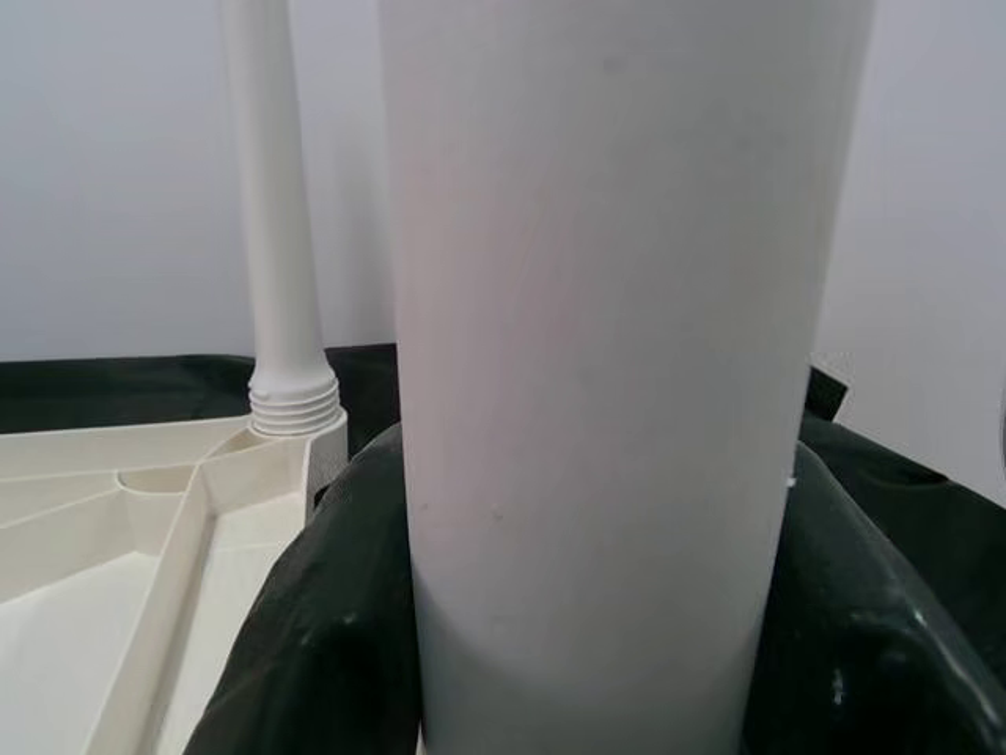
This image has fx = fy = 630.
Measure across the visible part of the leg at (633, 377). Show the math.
Actual size ≈ 3.7 cm
Endpoints: (401, 377), (807, 377)
Size in pixels = 807 - 401 = 406 px
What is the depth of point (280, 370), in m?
0.449
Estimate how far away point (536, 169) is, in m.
0.051
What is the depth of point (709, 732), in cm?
6.1
